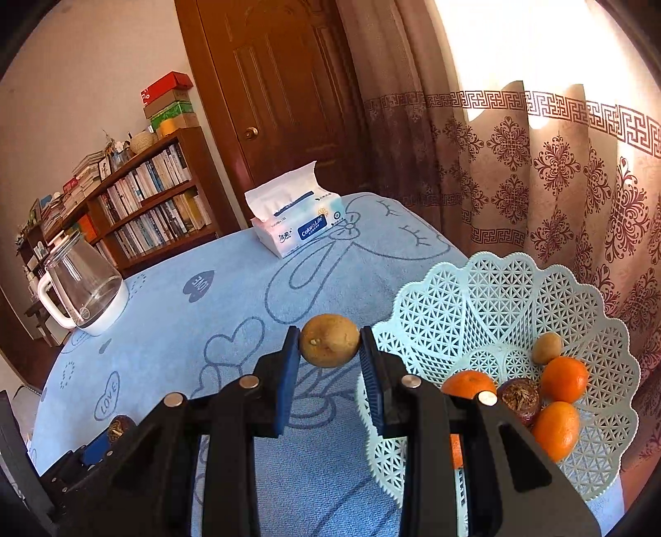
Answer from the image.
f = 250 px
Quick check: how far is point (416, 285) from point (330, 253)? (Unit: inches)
6.8 inches
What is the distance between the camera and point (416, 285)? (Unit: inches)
7.1 inches
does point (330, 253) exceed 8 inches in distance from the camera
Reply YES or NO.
YES
